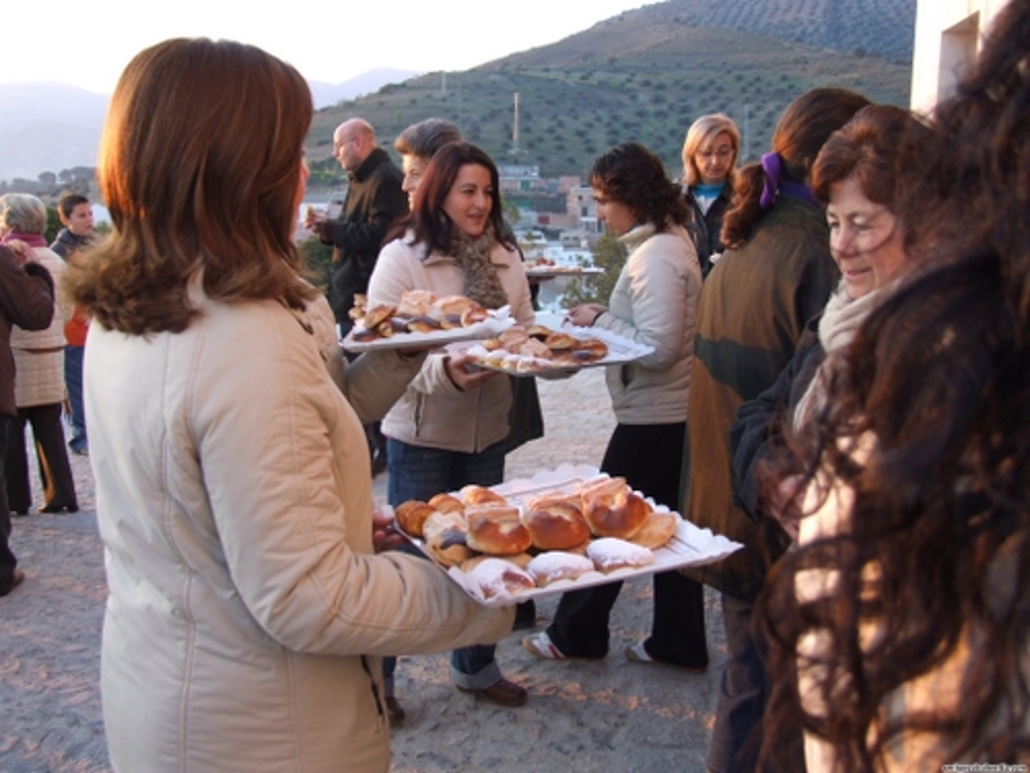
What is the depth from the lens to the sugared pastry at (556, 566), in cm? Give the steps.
Opposite edges: (528, 572), (588, 559)
Physical span across the line of sight ≈ 12.7 cm
Span in pixels = sqrt((588 - 528)^2 + (572 - 559)^2) = 61 px
Focal length ≈ 970 px
Depth = focal length * physical span / span in pixels = 970 * 12.7 / 61 = 202.0 cm
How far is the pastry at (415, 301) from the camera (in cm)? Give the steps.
Opposite edges: (400, 300), (436, 300)
Physical span across the line of sight ≈ 12.0 cm
Span in pixels = 436 - 400 = 36 px
Depth = focal length * physical span / span in pixels = 970 * 12.0 / 36 = 323.3 cm
